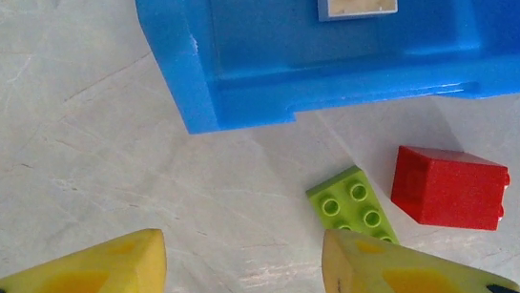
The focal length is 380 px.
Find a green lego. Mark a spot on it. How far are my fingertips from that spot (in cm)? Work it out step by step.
Where the fingertips would meet: at (243, 250), depth ≈ 9.3 cm
Green lego: at (354, 202), depth ≈ 19.4 cm
Ahead = object depth - fingertip depth = 19.4 - 9.3 = 10.1 cm
Right of the fingertips ≈ 5.8 cm
Down from the fingertips ≈ 1.4 cm
Total distance = sqrt(ahead^2 + right^2 + down^2) = sqrt(10.1^2 + 5.8^2 + 1.4^2) = 11.7 cm
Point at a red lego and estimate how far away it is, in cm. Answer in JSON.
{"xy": [448, 187], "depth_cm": 17.2}
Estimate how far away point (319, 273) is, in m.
0.21
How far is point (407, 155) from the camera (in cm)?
19.2
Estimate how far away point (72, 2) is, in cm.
18.7
